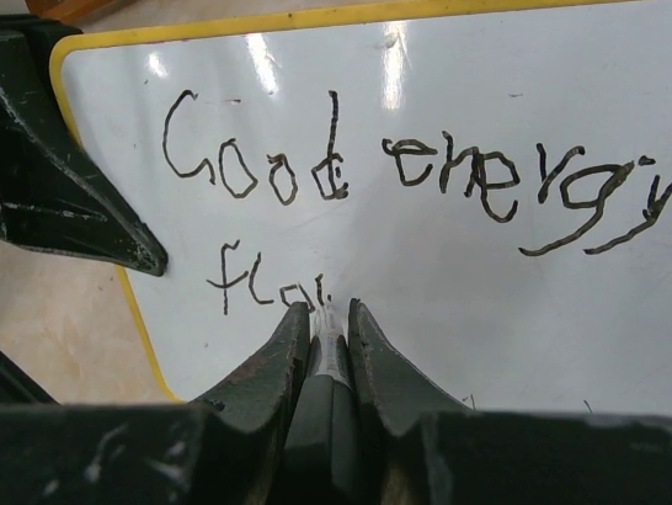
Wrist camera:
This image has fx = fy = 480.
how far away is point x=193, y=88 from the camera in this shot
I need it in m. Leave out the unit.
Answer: 0.192
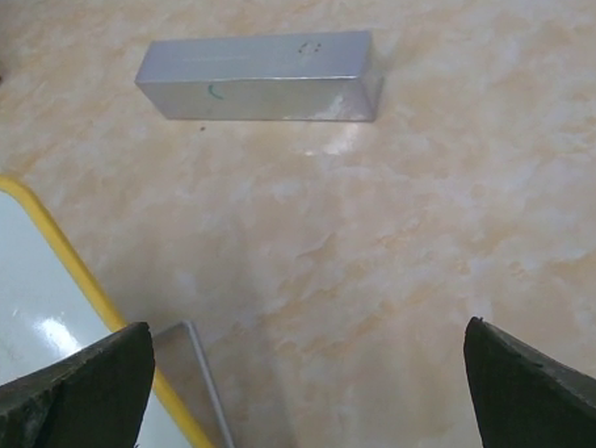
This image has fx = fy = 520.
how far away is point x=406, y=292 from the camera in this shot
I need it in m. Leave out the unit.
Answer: 0.294
